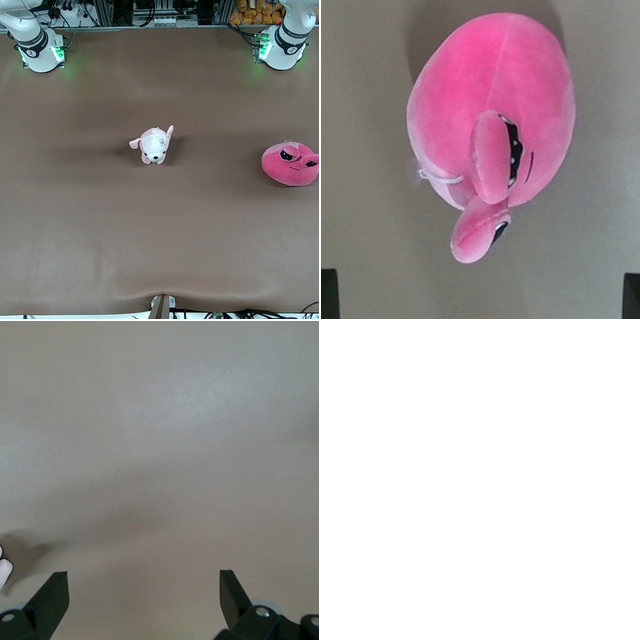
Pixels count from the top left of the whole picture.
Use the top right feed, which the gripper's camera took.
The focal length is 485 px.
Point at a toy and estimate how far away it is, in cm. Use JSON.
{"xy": [489, 129], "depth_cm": 33.4}
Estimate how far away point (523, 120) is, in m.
0.377
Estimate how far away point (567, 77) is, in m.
0.424
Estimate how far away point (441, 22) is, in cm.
48.1
